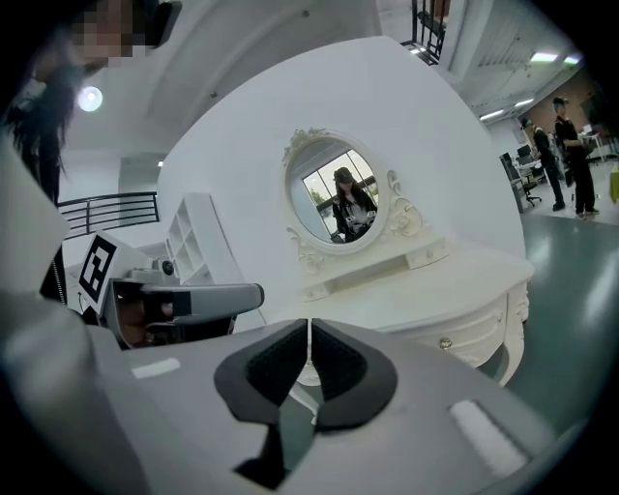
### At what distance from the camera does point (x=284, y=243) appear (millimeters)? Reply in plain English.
Relative to the camera, point (x=284, y=243) sits at a depth of 884 mm.

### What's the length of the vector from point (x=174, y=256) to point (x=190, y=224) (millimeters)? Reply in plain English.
The estimated distance from point (x=190, y=224) to point (x=174, y=256) is 507 mm.

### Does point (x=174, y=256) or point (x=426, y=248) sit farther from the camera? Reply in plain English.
From the camera's viewpoint, the farther of point (x=174, y=256) and point (x=426, y=248) is point (x=174, y=256).

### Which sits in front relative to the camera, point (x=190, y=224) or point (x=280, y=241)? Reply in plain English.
In this photo, of point (x=190, y=224) and point (x=280, y=241), the one closer to the camera is point (x=280, y=241).

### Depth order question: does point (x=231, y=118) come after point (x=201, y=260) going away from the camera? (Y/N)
N

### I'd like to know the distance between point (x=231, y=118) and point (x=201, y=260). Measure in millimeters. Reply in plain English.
The direct distance between point (x=231, y=118) and point (x=201, y=260) works out to 1267 mm.

